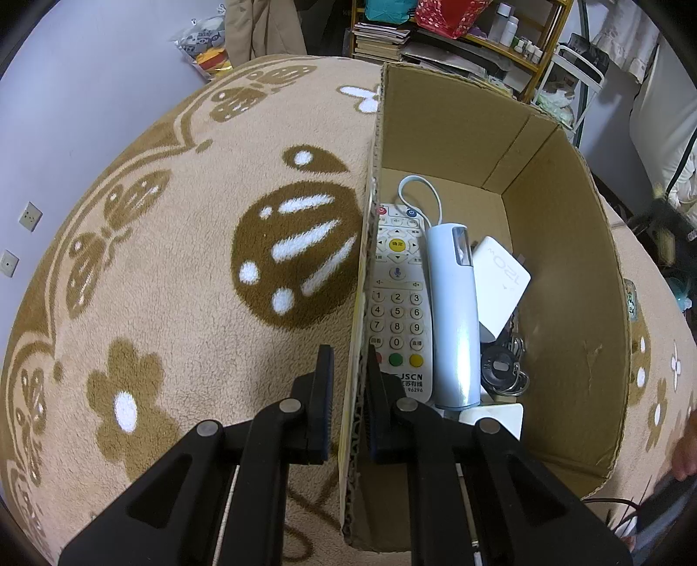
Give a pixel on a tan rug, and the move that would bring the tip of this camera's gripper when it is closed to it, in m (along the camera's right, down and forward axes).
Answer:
(174, 261), offset (-0.142, -0.054, 0.061)

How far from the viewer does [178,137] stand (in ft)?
0.853

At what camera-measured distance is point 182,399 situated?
0.155m

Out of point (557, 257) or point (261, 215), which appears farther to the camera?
point (261, 215)

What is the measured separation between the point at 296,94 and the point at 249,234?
225 millimetres

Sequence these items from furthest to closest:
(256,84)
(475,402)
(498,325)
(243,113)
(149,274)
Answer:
(256,84) → (243,113) → (149,274) → (498,325) → (475,402)

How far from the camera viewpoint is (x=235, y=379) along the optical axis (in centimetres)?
16.5

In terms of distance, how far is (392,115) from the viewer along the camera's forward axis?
166 millimetres

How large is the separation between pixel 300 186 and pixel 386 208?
0.252 feet

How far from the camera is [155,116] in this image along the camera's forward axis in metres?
0.726

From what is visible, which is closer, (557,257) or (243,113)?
(557,257)

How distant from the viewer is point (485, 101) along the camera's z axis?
0.442 ft

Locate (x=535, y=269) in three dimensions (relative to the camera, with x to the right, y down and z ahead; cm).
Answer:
(15.0, -1.2, 17.4)

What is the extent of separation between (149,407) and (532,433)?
0.288m

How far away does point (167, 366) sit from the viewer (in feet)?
0.534

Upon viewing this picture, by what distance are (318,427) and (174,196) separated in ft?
0.828

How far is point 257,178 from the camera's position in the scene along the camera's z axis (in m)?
0.222

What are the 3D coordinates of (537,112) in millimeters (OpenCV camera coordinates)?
(139, -125, 127)

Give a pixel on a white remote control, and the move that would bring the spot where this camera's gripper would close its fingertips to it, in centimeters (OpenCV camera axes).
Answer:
(397, 301), offset (3.1, -2.5, 2.6)

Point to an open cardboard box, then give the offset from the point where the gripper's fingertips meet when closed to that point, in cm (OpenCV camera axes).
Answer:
(562, 261), offset (15.2, -5.1, 1.2)

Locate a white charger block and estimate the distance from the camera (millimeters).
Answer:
(501, 279), 169 millimeters
